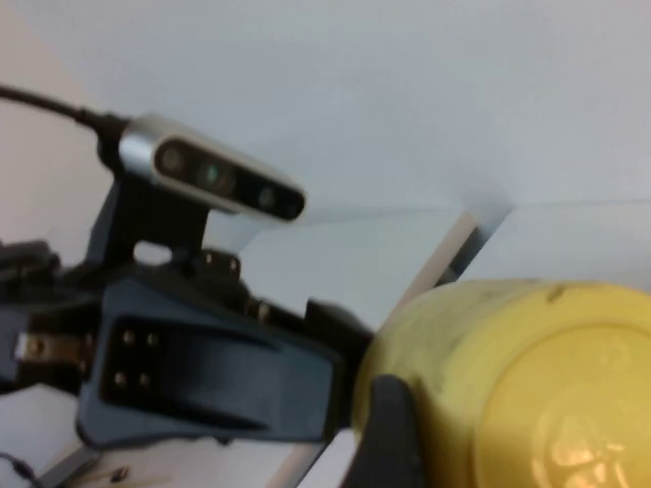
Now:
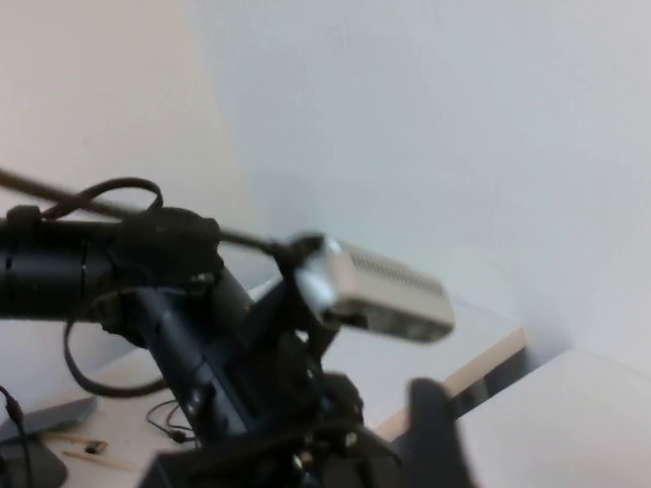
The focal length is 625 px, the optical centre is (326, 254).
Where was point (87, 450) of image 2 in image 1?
[112, 480]
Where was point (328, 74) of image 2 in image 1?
[197, 39]
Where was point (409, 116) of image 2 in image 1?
[286, 47]
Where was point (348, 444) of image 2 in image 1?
moved
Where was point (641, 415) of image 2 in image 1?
[594, 240]
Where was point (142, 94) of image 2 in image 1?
[33, 130]
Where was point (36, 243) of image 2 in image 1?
moved
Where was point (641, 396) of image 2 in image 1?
[589, 224]
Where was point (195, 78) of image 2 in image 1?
[79, 95]
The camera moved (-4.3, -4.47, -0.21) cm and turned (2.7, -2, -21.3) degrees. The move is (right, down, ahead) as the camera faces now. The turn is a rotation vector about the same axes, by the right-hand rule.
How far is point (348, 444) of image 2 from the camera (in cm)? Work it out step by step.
Match in image 1: it moved, so can't triangulate
Depth by eye: about 24.4 cm
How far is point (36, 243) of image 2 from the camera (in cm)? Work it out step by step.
Match in image 1: it moved, so can't triangulate
Depth by eye: about 33.0 cm
